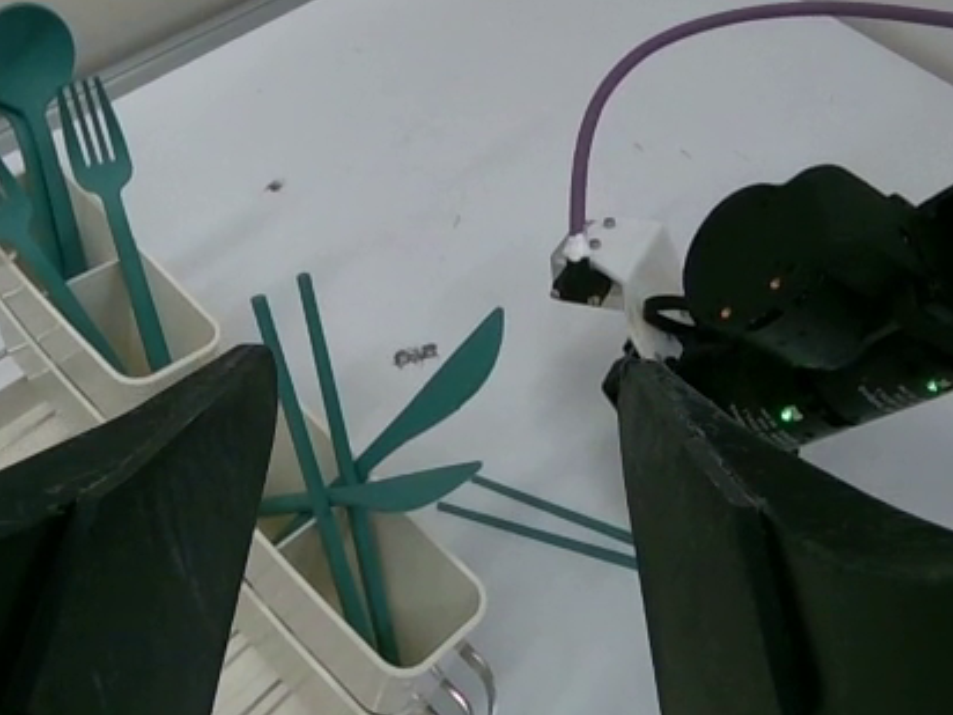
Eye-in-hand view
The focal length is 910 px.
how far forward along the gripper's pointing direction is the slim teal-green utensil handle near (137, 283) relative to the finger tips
Approx. 15.0 centimetres.

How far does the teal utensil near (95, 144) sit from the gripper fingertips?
Approximately 27.8 centimetres.

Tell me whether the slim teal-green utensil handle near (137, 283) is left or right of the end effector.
Hmm, left.

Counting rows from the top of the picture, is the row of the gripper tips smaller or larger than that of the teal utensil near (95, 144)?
The row number is larger for the gripper tips.

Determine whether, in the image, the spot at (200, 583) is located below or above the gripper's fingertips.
The spot at (200, 583) appears below the gripper's fingertips in the image.

